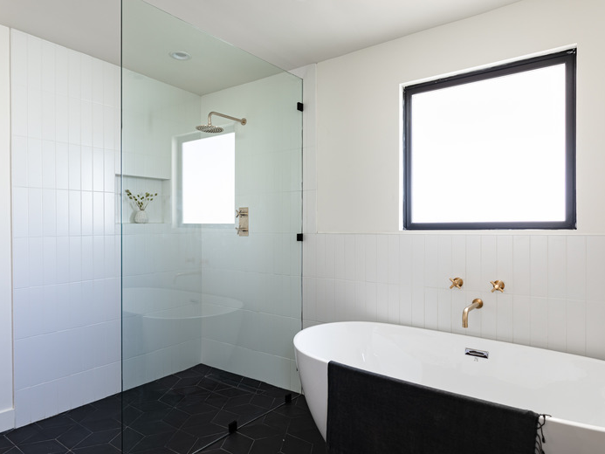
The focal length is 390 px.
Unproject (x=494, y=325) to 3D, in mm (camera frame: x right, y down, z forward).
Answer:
(1150, 588, 2314)

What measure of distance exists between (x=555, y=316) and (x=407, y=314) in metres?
0.85

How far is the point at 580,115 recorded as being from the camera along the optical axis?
2066 millimetres

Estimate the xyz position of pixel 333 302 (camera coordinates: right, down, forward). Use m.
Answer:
(0.23, 0.58, 2.96)

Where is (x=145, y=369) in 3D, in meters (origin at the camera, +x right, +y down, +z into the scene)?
(-0.83, 0.76, 2.04)

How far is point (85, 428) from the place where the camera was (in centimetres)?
257

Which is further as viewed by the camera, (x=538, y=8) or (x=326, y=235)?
(x=326, y=235)

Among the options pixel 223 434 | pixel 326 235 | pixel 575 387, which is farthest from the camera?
pixel 326 235

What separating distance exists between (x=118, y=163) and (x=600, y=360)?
345 centimetres

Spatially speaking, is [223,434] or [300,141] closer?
[223,434]

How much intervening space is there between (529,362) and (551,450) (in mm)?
778

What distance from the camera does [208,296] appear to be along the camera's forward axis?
2.37m

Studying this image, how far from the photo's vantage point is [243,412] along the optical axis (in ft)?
8.53

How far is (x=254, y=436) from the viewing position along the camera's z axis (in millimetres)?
2453

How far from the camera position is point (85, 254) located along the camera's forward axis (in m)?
2.93

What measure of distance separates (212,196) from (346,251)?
3.60 ft

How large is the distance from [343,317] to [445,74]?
182 centimetres

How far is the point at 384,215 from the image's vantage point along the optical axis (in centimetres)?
273

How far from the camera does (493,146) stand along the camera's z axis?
2421 mm

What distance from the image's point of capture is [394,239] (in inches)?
106

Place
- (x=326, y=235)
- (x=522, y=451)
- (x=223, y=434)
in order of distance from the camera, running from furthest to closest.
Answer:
(x=326, y=235)
(x=223, y=434)
(x=522, y=451)

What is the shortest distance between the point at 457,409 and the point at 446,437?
0.13 metres
